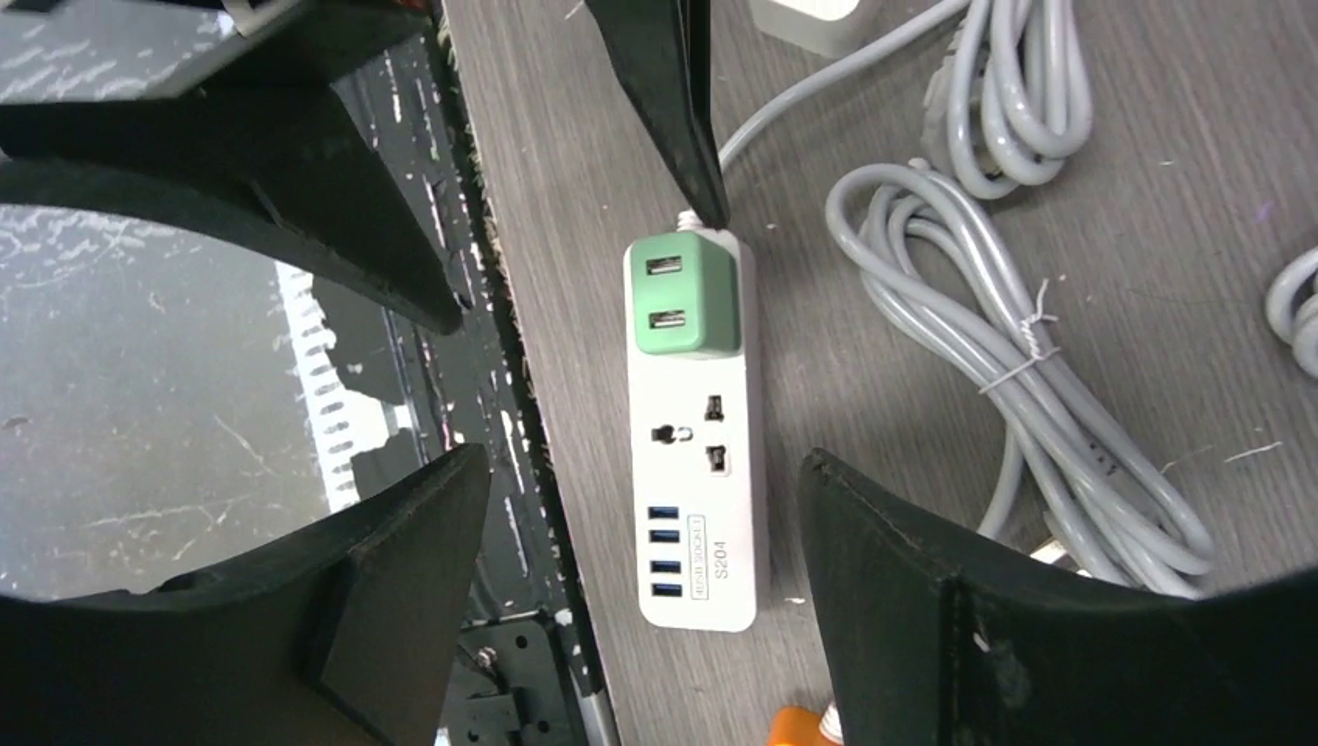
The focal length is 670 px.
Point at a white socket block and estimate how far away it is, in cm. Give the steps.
Location: (720, 524)
Opposite edges: (632, 433), (761, 428)
Size in the image = sqrt((761 - 632)^2 + (433 - 428)^2) = 129 px
Real size: about 5.2 cm
Distance from the camera = focal length * real size / size in the image = 670 * 5.2 / 129 = 27.0 cm
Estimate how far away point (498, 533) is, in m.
0.329
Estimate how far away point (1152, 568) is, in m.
0.206
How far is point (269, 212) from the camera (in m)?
0.156
